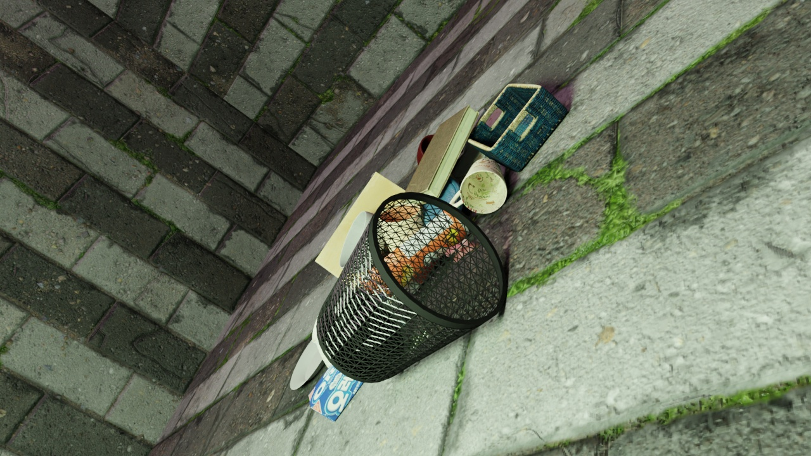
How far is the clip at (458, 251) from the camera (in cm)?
101.5
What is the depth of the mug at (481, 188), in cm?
105.4
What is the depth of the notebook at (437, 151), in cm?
122.1
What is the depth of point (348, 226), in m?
1.261
